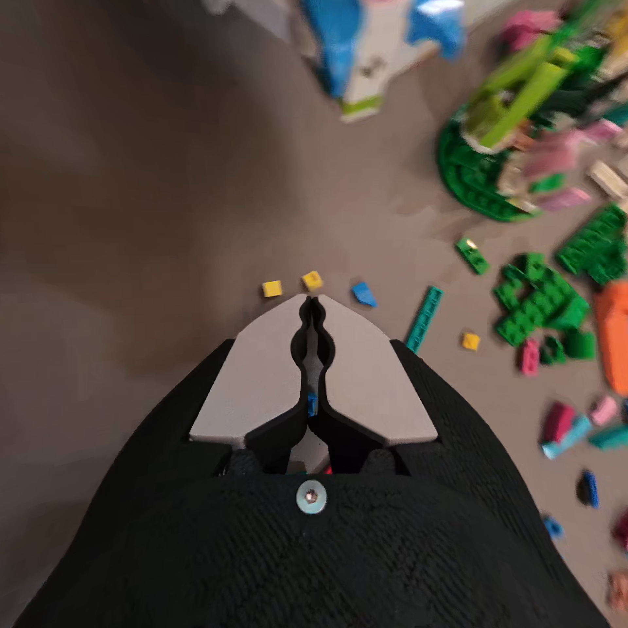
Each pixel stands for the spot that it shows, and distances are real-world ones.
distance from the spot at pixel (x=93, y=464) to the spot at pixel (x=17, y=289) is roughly 4 inches
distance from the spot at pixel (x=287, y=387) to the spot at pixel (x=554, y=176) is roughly 8 inches
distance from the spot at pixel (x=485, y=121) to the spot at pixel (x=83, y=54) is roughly 8 inches
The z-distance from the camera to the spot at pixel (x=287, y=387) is 3 inches.
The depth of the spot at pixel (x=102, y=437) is 6 inches.
